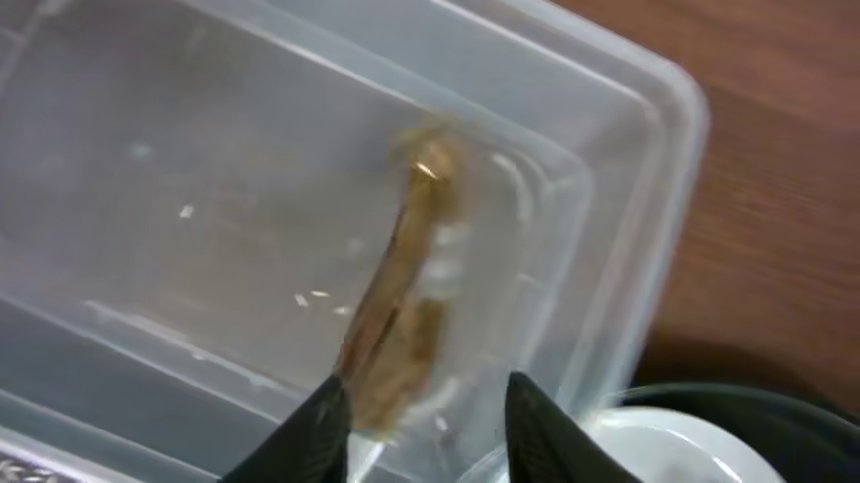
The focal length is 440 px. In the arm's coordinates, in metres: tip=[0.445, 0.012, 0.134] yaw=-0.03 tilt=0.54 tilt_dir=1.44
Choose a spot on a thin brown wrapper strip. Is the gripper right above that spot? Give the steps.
Thin brown wrapper strip: at (397, 290)
Going straight down, the gripper lands at: (411, 326)
Error right in the image: about -0.009 m
Error up in the image: about 0.019 m
Image right, in the arm's axes = (cos(yaw), sin(yaw)) = (cos(-0.03), sin(-0.03)) = (1.000, -0.030)
Image up, in the arm's axes = (-sin(yaw), cos(yaw)) = (0.030, 1.000)
Move = error right * image right + error up * image up = -0.009 * (1.000, -0.030) + 0.019 * (0.030, 1.000) = (-0.008, 0.019) m
Goal = tip + move = (0.445, 0.012) + (-0.008, 0.019) = (0.437, 0.031) m
Length of the move = sqrt((-0.008)^2 + 0.019^2) = 0.021 m
Lined up (within 0.02 m)? 0.021 >= 0.02, so no
